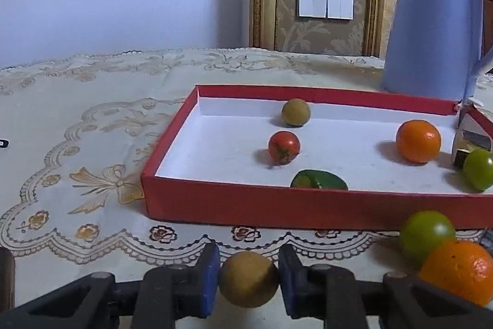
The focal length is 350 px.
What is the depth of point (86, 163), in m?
0.28
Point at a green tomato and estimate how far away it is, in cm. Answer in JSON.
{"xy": [426, 236], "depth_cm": 17.5}
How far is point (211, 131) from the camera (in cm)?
34.1
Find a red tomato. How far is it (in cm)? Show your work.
Pixel: (284, 147)
Edges: (284, 130), (284, 164)
Size in the image = 164 - 130 = 34 px
Physical size ≈ 2.8 cm
Distance = focal length × physical size / size in the image = 350 × 2.8 / 34 = 28.8 cm
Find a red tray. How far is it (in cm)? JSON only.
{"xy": [345, 208], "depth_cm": 20.7}
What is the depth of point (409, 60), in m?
0.44
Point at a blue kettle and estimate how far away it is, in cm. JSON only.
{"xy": [445, 25], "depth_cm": 39.2}
